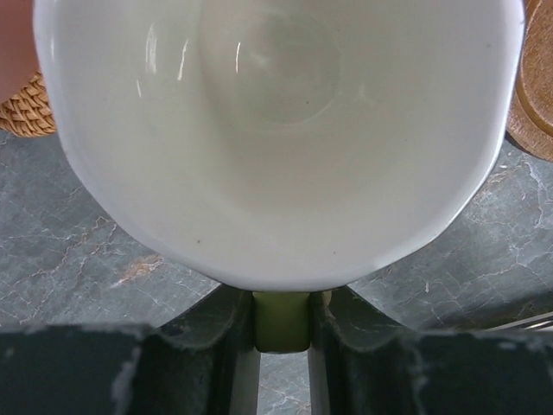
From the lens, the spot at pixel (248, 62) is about 129mm away.
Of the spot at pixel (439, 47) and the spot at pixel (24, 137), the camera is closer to the spot at pixel (439, 47).
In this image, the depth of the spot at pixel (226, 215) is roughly 92mm.
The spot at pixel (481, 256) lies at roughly 206mm from the camera.
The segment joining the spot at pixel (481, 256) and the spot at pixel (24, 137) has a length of 254mm.
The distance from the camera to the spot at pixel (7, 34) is 143mm.
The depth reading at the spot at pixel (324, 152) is 113mm.
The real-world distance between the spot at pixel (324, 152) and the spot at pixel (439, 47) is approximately 43mm.
